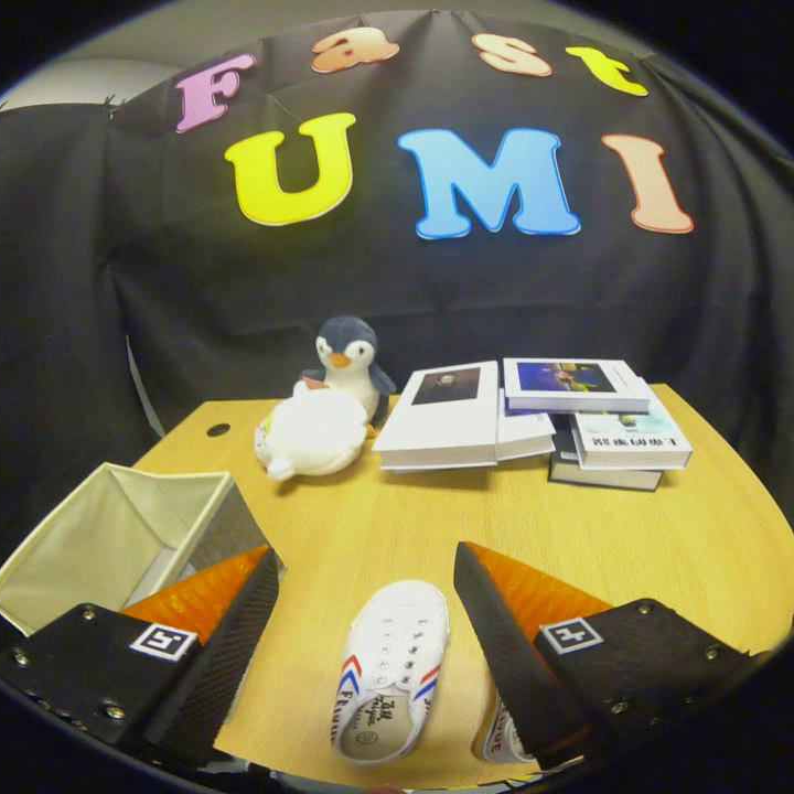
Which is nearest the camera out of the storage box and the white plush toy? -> The storage box
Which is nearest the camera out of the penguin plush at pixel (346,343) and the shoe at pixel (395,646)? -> The shoe
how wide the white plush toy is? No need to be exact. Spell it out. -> Seventeen centimetres
